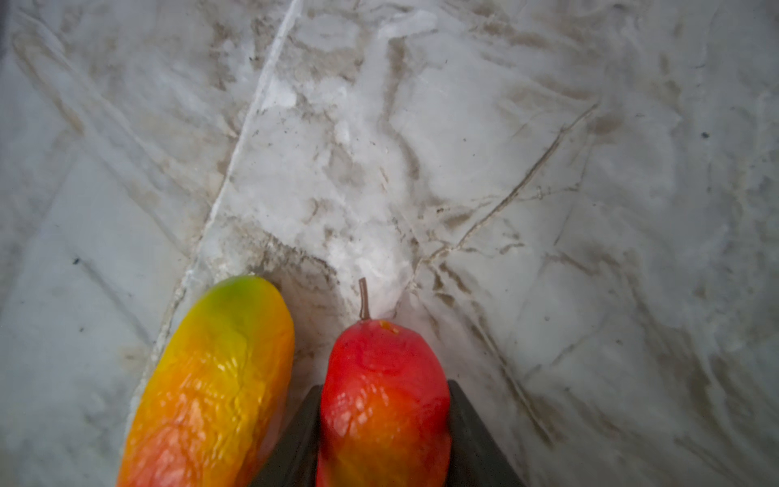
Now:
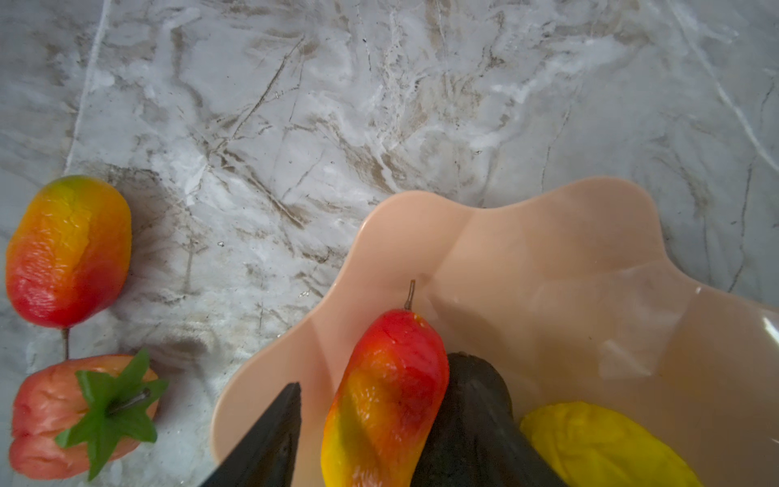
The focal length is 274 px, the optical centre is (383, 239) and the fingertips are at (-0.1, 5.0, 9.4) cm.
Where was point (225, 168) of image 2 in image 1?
[439, 296]
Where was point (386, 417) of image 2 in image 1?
out of view
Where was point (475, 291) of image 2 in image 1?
out of view
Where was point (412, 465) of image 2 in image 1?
out of view
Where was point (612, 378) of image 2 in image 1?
out of view
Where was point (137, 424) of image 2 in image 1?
out of view
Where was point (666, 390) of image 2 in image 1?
out of view
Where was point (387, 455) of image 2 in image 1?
out of view
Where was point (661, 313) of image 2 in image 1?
out of view
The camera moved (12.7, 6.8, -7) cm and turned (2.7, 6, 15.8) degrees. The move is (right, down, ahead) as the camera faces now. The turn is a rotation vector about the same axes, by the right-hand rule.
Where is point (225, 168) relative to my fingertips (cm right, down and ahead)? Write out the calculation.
Match in image 1: (439, 296)
Lens distortion: small
With the camera's turn undone = (439, 296) rotated by (-2.7, -6, -15.8) degrees = (425, 295)
Shift in x = 425 - 225 = 200 px
Pixels from centre = 425 - 383 = 42 px
Depth = (focal length * move right - pixels from centre * move ahead) / shift = (274 * 12.7 - 42 * (-7)) / 200 = (3479.8 - (-294)) / 200 = 3773.8 / 200 = 18.9 cm
Right of the camera ≈ -10.9 cm
Down from the camera ≈ -4.6 cm
Offset = (right, down, depth) - fingertips = (-10.9, -4.6, 18.9) - (-0.1, 5.0, 9.4) = (-10.8, -9.6, 9.5) cm
Between the fingers? no
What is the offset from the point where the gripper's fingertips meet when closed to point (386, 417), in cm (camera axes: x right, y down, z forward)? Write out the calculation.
Match in image 1: out of view, so can't triangulate
Depth ≈ 10.2 cm
Right of the camera ≈ 0.1 cm
Down from the camera ≈ 6.2 cm
Offset = (right, down, depth) - fingertips = (0.1, 6.2, 10.2) - (-0.1, 5.0, 9.4) = (0.2, 1.2, 0.8) cm
Between the fingers? maybe
